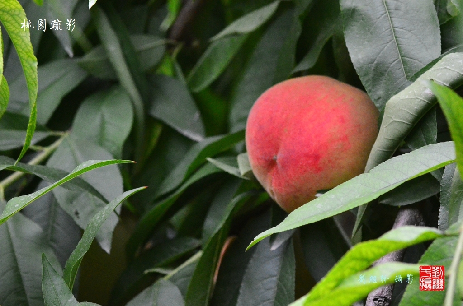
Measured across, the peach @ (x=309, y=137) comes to 74mm.
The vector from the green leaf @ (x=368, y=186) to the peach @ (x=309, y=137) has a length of 73mm.
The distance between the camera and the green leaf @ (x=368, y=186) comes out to 301mm.
